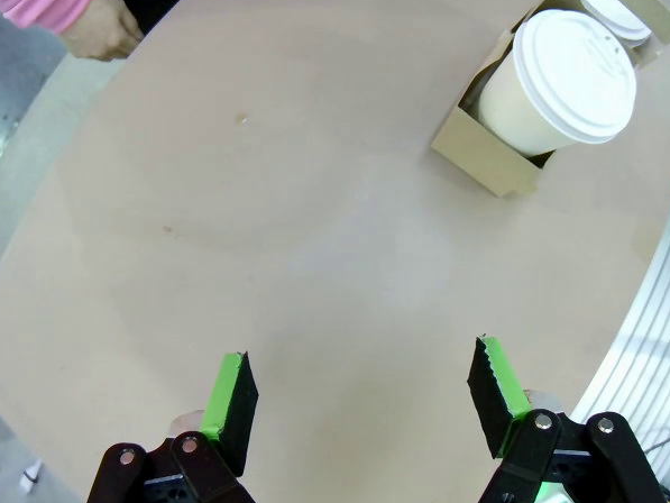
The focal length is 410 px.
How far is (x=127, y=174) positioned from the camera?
374 millimetres

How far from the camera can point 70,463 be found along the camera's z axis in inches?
13.79

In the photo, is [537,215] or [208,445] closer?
[208,445]

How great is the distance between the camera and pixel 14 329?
364 millimetres

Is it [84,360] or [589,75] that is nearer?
[589,75]

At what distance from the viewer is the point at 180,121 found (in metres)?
0.378

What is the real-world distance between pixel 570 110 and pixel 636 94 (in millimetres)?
318

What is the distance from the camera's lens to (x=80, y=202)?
0.373 m

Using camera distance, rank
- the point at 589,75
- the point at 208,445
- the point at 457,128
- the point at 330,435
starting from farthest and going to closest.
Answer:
the point at 330,435
the point at 457,128
the point at 589,75
the point at 208,445

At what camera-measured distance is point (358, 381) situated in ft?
1.163

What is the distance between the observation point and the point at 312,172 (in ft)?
1.216

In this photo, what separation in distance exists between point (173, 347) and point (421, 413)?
0.241 m

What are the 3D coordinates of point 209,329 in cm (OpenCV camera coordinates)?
(-11.7, 7.2, 36.1)

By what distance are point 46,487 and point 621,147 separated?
6.792 feet

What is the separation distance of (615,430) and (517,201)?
12.57 inches

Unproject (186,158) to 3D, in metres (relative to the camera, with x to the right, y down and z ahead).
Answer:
(-0.145, -0.091, 0.374)

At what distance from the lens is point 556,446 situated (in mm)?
80

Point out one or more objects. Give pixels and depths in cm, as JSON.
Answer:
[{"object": "carrier", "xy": [487, 164], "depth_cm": 31.9}]
